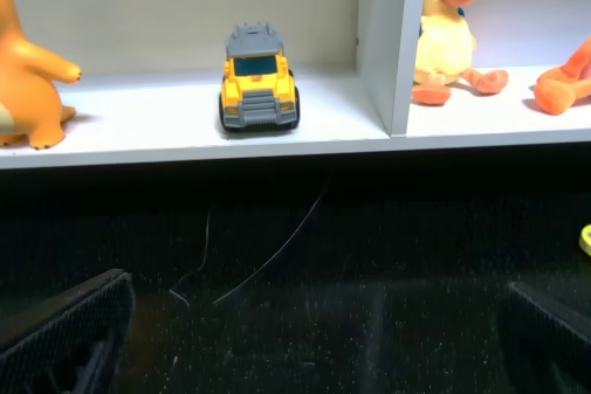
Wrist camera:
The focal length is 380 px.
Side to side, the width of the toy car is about 0.052 meters.
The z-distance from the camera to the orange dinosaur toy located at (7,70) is 0.265 meters.
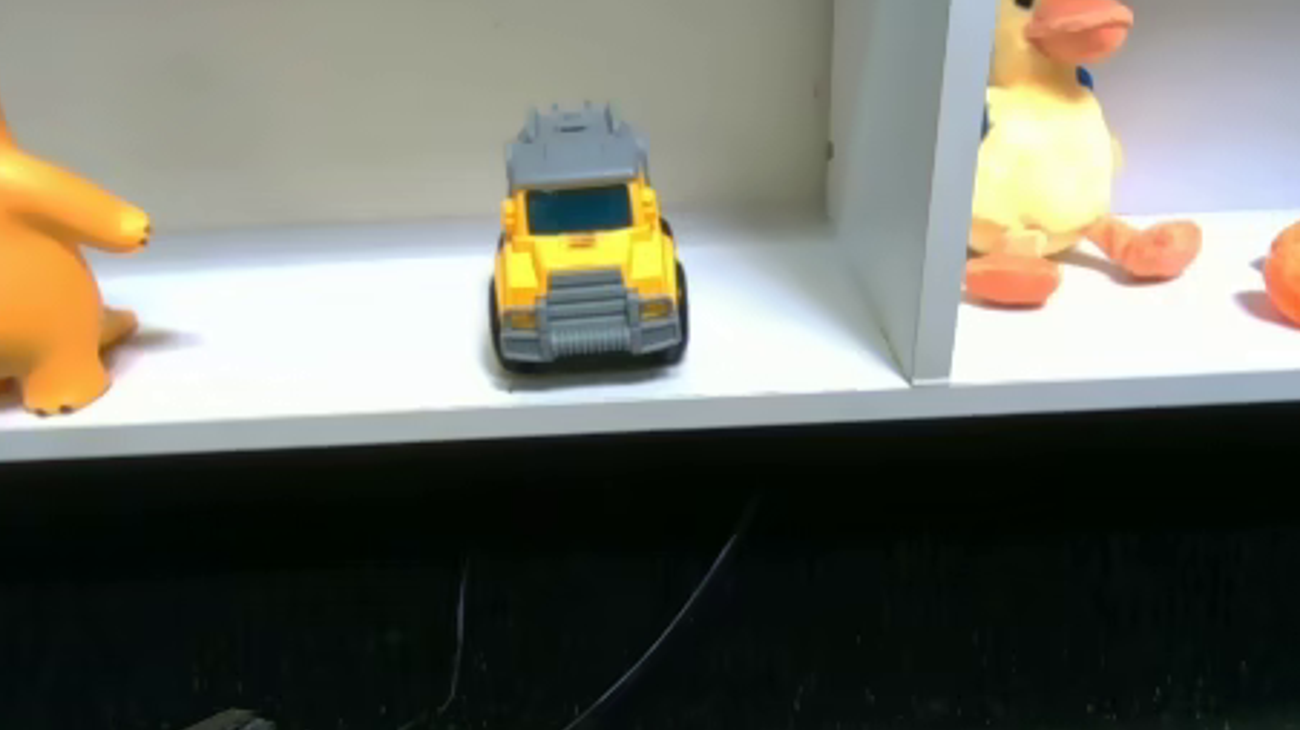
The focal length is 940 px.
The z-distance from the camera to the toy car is 0.275 meters.
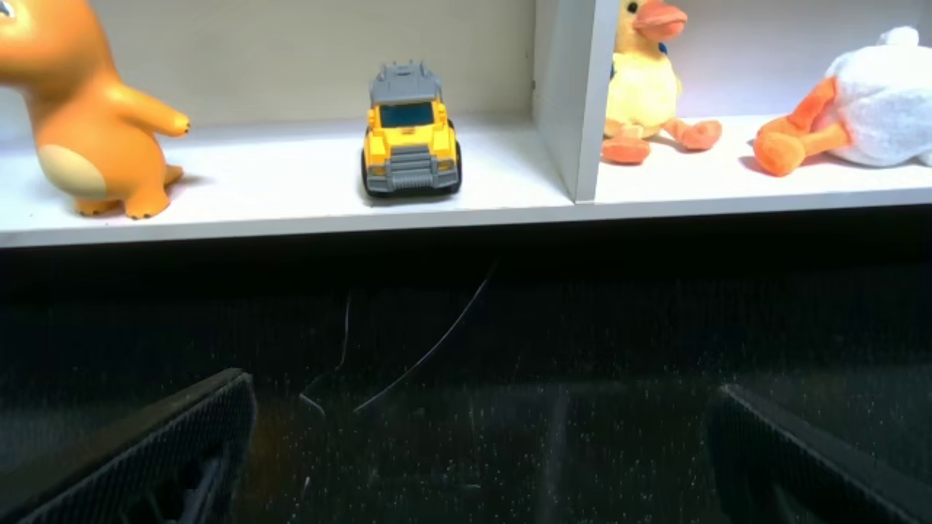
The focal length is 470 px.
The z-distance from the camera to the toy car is 0.275 meters.
